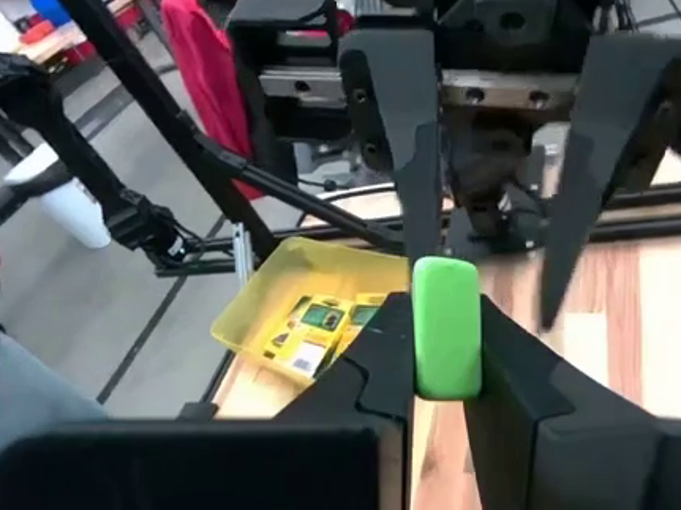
Prompt: Give me the depth of the small green block at [446, 326]. No need to be exact.
Response: 8 cm

Prompt: What's the end-to-end length of the small green block at [446, 326]? No need to be exact.
Response: 2 cm

